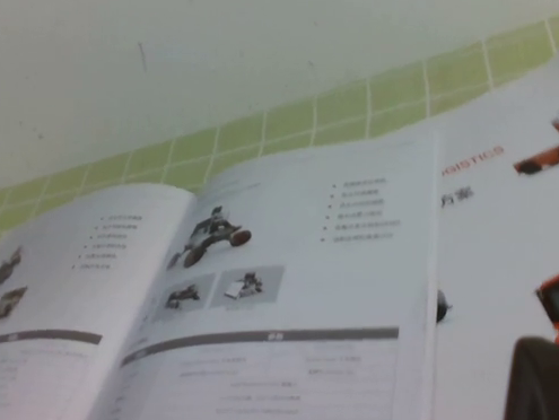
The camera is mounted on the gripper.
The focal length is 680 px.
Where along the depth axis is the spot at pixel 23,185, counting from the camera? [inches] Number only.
25.1
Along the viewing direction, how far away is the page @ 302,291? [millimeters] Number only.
400
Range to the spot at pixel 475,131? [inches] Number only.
17.2
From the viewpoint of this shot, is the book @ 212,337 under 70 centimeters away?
yep
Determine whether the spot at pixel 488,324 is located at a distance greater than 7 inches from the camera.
yep
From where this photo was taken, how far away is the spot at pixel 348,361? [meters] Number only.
0.351
